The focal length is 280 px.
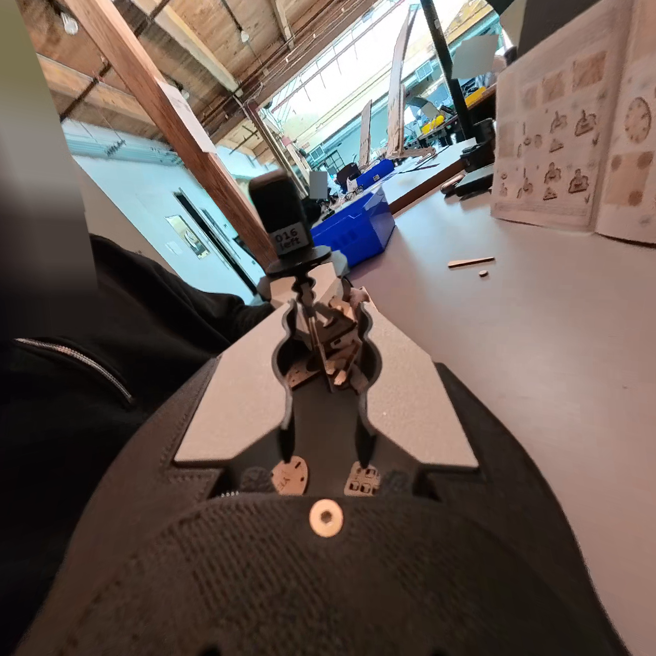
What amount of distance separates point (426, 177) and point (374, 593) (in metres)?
1.00

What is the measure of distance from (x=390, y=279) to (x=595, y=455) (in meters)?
0.35

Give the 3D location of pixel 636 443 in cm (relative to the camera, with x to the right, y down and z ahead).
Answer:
(14.3, 5.4, 12.8)

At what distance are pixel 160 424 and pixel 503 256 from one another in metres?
0.36

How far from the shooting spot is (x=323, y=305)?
170 millimetres

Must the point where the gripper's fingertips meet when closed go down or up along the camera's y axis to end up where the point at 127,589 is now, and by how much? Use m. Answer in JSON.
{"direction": "down", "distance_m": 0.054}

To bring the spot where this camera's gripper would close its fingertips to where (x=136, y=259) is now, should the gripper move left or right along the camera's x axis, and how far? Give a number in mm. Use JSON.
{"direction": "left", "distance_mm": 247}

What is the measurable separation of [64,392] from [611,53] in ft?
1.66

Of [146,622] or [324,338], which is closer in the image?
[146,622]

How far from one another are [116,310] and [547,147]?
0.50m

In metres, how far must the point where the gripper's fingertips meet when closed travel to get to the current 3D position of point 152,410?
0.24

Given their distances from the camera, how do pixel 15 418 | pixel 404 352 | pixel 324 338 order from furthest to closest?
1. pixel 15 418
2. pixel 324 338
3. pixel 404 352

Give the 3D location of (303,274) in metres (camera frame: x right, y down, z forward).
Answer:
(-0.024, -0.054, 0.276)

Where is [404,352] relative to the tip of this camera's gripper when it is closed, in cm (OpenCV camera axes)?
(2.7, 2.3, -5.6)

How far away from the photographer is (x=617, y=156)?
0.729ft

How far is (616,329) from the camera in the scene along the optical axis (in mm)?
175

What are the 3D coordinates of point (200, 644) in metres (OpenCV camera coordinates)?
(-0.017, 0.043, 0.037)

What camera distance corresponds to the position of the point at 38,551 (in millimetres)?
184

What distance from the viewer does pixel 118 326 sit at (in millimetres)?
297

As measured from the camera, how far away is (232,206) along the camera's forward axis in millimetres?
1949

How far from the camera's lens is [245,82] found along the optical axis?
4.98 meters

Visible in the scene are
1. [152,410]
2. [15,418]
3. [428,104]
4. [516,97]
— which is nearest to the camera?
[15,418]

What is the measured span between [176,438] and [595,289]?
0.28 meters

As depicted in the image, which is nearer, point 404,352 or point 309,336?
point 404,352

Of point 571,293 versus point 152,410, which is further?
point 152,410

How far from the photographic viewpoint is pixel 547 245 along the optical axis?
28.6 centimetres

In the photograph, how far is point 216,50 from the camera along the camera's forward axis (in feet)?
13.61
